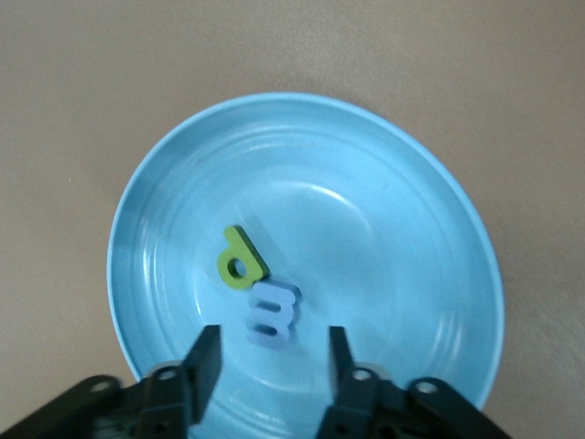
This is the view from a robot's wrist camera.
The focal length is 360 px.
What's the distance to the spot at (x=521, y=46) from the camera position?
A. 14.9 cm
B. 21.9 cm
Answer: A
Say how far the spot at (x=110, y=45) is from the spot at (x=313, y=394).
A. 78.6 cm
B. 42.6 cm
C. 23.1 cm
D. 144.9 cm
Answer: C
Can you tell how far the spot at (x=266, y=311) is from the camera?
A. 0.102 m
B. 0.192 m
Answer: B
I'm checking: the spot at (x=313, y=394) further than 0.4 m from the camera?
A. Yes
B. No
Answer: B
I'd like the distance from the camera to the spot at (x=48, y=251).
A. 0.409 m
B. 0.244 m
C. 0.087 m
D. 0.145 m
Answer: B
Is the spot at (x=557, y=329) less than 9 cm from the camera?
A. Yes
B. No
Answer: B
